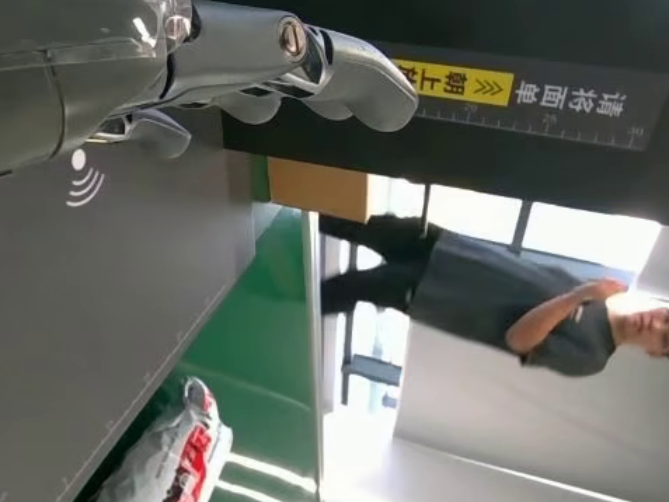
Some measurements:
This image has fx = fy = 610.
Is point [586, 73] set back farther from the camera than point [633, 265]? No
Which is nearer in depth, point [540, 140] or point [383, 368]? It's point [540, 140].
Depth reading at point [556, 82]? About 32.0 cm.
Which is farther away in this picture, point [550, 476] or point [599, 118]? Point [550, 476] is farther.
